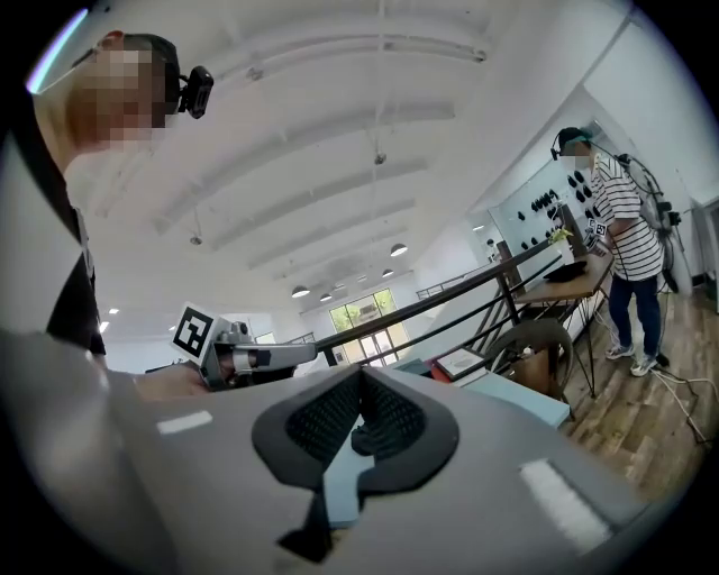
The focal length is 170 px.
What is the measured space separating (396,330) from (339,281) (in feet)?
12.374

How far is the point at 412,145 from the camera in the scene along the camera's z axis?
2.797 m

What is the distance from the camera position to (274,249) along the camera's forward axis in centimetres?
459.8

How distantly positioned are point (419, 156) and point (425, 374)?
164.98 inches

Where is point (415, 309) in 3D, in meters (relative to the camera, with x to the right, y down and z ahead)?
(0.340, 0.182, 1.081)

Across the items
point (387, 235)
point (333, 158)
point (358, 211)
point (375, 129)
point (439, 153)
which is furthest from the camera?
point (387, 235)

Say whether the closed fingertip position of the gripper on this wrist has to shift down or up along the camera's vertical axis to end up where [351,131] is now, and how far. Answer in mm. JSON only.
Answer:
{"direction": "up", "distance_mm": 2379}

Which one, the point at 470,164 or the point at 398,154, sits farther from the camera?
the point at 398,154

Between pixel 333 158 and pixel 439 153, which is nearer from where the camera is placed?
pixel 333 158

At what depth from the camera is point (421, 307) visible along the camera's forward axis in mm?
1080

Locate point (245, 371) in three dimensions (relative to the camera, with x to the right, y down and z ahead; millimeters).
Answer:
(-148, 112, 172)

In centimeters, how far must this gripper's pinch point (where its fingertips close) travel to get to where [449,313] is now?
276.1

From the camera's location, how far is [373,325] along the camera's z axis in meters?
1.076

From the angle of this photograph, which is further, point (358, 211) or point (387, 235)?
point (387, 235)

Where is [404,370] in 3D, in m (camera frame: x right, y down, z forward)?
(0.166, 0.355, 0.624)

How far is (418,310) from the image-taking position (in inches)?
42.45

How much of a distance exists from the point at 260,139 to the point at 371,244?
15.102 ft

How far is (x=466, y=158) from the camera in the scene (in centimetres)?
248.5

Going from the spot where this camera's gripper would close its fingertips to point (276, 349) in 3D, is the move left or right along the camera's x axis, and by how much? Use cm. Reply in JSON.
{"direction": "left", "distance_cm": 9.8}

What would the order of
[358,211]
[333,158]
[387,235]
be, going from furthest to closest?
[387,235] > [358,211] > [333,158]

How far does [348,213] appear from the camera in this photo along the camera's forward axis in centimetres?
445.5

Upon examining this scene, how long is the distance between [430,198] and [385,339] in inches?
262.31

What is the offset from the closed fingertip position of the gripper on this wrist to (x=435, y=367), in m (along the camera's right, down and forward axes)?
(0.290, 0.287, 0.490)

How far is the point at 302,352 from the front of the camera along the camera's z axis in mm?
193

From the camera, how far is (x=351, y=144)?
2454 millimetres

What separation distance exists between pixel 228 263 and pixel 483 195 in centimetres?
641.6

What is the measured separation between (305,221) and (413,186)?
10.091ft
